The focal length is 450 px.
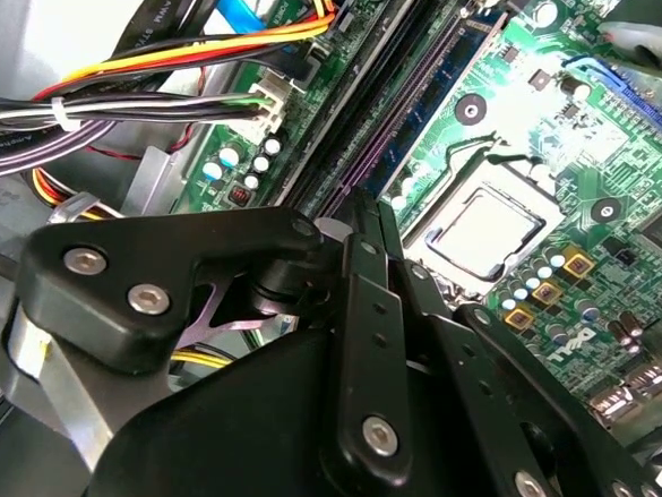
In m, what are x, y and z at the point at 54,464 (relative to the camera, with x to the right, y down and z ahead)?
(-0.131, 0.103, 0.211)

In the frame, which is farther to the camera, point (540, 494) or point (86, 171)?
point (86, 171)

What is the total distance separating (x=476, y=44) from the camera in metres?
0.154

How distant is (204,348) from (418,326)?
140 millimetres

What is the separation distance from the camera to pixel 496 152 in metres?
0.177

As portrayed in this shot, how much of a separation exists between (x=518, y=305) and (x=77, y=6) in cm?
22.9

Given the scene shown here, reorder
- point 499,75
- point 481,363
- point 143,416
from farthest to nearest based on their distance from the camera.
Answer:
1. point 499,75
2. point 481,363
3. point 143,416

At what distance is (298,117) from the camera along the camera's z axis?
171 mm

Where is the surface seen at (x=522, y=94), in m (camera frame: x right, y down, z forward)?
(0.071, -0.058, 0.166)

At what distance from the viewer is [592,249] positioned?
0.650 ft

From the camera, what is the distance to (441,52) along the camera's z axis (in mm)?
157

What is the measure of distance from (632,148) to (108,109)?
7.37 inches

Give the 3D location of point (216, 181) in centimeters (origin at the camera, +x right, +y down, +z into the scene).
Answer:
(-4.9, -2.9, 19.1)

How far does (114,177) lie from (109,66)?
0.100 meters

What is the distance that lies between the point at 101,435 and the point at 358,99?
0.138 meters

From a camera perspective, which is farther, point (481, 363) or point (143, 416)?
point (481, 363)

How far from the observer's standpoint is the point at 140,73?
0.397 ft

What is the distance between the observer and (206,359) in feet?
0.688

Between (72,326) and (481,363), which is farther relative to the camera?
(481,363)

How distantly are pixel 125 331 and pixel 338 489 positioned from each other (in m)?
0.038

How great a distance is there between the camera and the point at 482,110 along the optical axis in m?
0.170

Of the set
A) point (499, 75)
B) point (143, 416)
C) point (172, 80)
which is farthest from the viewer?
point (172, 80)

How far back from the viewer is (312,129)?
0.559 feet
